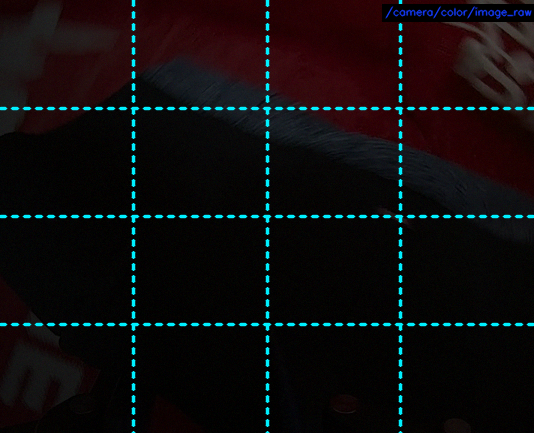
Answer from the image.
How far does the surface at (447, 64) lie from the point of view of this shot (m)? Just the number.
0.239

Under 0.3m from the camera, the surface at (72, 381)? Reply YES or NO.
YES

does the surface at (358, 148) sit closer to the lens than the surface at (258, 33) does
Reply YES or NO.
YES

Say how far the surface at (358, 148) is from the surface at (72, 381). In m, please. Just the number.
0.187

